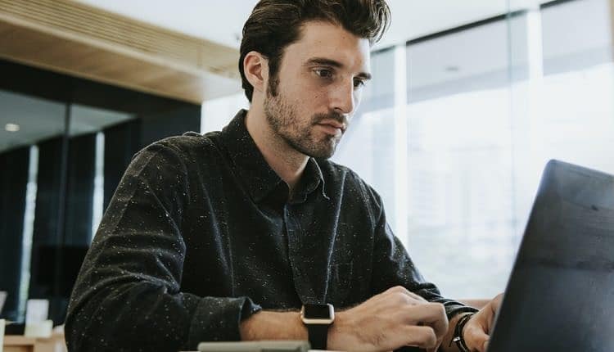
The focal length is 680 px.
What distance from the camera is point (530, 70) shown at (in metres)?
4.92

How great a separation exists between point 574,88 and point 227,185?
382cm

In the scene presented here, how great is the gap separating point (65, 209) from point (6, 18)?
1572 millimetres

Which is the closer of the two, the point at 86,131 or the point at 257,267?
the point at 257,267

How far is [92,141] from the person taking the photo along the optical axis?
18.1ft

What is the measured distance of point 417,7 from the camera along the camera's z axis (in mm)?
5164

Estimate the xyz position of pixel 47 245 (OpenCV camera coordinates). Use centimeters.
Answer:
(-196, 53, 514)

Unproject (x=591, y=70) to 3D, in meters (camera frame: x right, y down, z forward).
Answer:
(1.92, -0.71, 4.58)

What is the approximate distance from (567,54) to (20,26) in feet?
12.1

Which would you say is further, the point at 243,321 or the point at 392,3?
the point at 392,3

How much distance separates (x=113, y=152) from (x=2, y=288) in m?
1.37

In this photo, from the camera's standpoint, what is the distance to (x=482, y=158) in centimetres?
533

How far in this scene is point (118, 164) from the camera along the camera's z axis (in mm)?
5621

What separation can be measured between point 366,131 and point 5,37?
120 inches

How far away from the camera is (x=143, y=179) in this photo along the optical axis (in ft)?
3.89

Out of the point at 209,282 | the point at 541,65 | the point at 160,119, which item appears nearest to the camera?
the point at 209,282

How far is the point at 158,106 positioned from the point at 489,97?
2832 mm

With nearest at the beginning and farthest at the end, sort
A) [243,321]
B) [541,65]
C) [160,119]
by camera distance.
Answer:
1. [243,321]
2. [541,65]
3. [160,119]

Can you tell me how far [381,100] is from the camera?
6.14 metres

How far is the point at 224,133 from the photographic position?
1497 mm

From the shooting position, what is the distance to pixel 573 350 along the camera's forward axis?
2.72ft

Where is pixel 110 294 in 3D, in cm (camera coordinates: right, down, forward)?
(-29, 17, 100)

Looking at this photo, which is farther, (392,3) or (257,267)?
(392,3)
